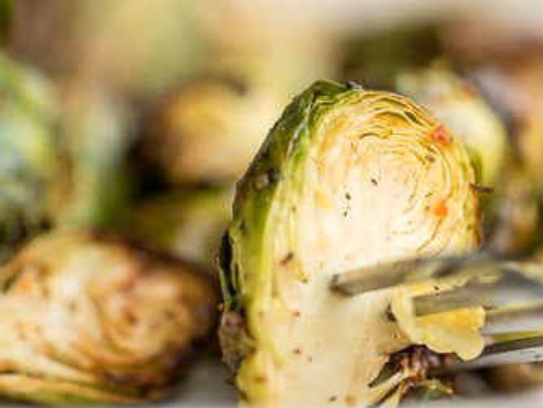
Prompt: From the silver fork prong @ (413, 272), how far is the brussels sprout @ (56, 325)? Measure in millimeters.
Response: 49 millimeters

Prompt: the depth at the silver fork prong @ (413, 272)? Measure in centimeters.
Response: 21.0 centimeters

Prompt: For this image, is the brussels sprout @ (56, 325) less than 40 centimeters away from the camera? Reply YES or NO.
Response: YES

